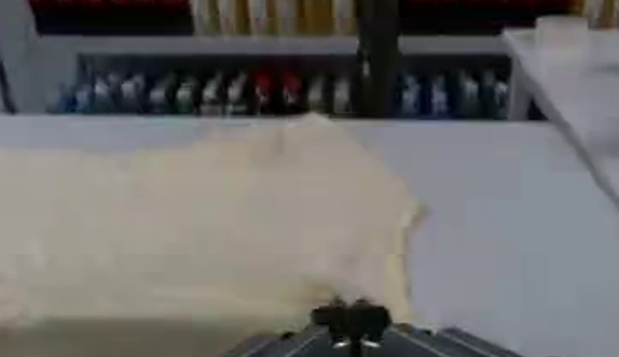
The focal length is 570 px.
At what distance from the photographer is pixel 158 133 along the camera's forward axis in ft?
2.410

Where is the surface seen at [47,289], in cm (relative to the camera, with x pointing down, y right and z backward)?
(8.6, -20.4, -44.9)

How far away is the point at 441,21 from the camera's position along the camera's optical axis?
1.437m

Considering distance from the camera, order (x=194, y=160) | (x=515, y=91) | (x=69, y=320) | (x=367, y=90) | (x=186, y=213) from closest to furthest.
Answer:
(x=69, y=320), (x=186, y=213), (x=194, y=160), (x=515, y=91), (x=367, y=90)

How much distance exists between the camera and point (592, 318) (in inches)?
15.77

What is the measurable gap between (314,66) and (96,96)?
23.66 inches

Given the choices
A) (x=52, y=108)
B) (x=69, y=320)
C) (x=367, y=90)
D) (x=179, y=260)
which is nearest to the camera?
(x=69, y=320)

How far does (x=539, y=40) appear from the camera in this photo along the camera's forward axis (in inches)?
44.15

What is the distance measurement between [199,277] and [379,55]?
1.017m

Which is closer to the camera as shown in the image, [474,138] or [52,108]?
[474,138]

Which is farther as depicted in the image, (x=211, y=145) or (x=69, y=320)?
(x=211, y=145)

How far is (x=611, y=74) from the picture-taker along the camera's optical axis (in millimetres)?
942

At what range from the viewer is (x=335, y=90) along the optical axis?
1.581 meters

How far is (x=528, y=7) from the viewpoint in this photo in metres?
1.400

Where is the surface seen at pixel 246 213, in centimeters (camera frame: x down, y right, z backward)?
(3.4, -6.0, -54.8)

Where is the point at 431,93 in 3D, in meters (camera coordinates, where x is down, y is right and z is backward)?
(-0.228, 0.330, -1.531)

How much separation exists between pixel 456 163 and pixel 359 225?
0.177 metres

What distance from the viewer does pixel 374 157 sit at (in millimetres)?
654

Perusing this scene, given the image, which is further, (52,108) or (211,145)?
(52,108)

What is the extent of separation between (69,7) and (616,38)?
131.1 centimetres

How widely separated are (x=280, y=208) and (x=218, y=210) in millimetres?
60

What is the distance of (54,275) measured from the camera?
0.465 metres

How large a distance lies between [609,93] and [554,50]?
0.267 meters
